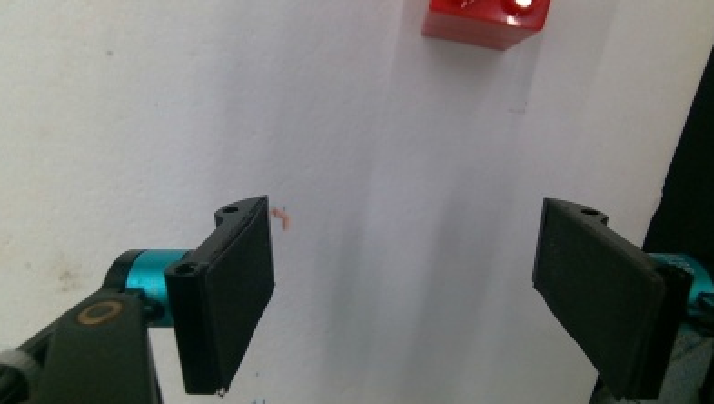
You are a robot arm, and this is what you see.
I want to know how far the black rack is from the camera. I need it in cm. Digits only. no black rack in this image
Give me the range from the camera to the point at (482, 182). I need it in cm. Digits only. 15.3
Distance, the point at (458, 171) to the red brick at (489, 13)? I need it in cm. Digits only. 6.1
the depth at the point at (73, 242)? I need it in cm. Digits only. 17.9
